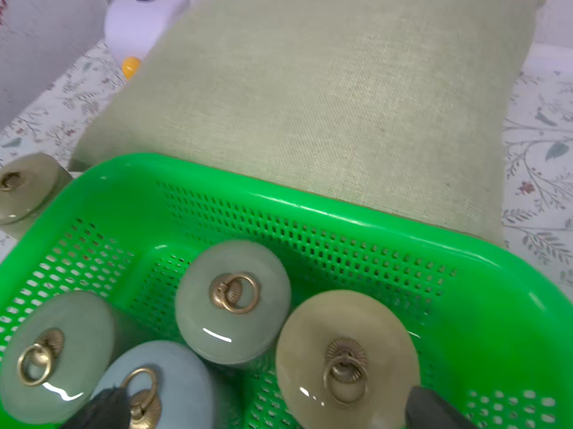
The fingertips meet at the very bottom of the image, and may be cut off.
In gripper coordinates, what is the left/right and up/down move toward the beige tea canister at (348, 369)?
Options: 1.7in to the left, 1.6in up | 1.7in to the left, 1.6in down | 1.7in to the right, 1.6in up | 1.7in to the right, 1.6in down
1.7in to the right, 1.6in down
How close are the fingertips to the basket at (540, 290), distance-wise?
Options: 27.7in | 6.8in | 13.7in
6.8in
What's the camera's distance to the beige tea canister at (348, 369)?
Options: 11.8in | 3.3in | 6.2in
6.2in
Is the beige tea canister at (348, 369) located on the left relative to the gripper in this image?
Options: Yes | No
No
